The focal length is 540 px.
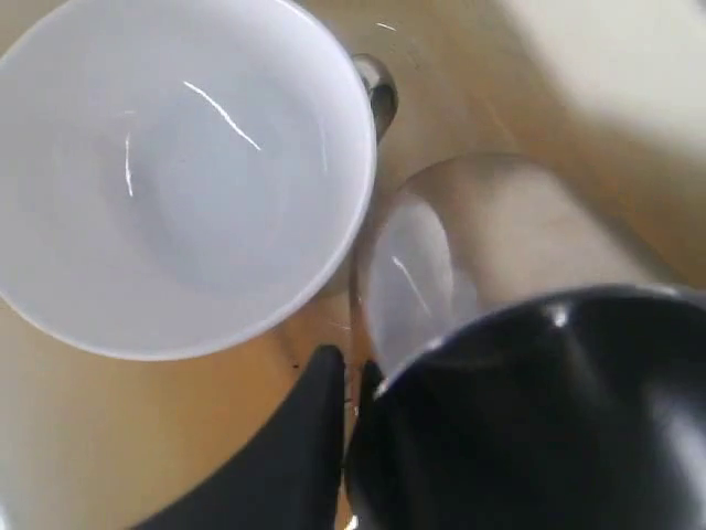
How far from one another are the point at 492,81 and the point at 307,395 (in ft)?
0.649

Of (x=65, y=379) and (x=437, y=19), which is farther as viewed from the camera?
(x=65, y=379)

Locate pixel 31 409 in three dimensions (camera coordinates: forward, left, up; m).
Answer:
(0.290, 0.169, -0.089)

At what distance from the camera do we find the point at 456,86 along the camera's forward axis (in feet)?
0.855

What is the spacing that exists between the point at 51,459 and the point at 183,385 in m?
0.082

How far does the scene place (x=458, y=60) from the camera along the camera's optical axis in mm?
258

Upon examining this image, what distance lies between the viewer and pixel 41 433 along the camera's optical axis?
286 mm

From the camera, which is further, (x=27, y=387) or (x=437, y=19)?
(x=27, y=387)

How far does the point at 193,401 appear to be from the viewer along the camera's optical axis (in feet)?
0.884

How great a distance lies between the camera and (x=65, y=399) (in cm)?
28.7

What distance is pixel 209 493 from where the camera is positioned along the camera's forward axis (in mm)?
66

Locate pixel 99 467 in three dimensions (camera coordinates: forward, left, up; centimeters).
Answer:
(27.6, 12.6, -11.4)

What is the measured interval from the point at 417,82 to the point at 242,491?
9.10 inches

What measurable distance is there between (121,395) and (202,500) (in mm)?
244

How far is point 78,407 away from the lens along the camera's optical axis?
0.284 m

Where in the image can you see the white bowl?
[182,176]

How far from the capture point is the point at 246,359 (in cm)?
26.5

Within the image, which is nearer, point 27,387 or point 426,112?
point 426,112
